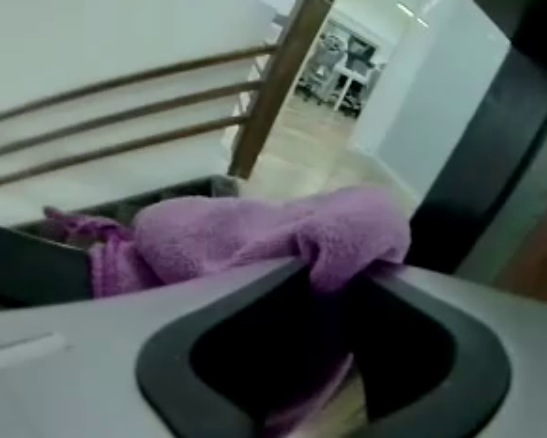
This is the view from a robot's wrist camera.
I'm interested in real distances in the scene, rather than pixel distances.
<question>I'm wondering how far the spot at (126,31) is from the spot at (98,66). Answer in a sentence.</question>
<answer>The Euclidean distance from the spot at (98,66) to the spot at (126,31) measures 23 centimetres.</answer>
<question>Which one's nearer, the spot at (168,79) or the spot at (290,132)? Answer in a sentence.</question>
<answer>Between the spot at (290,132) and the spot at (168,79), the nearer to the camera turns out to be the spot at (168,79).</answer>
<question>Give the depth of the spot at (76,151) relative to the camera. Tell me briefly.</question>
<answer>The depth of the spot at (76,151) is 141 centimetres.</answer>
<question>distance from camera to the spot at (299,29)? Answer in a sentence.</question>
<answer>The spot at (299,29) appears at a camera distance of 112 centimetres.</answer>
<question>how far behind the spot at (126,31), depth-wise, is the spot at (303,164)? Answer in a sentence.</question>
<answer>Seen from the camera, the spot at (303,164) lies further off than the spot at (126,31) by about 111 centimetres.</answer>
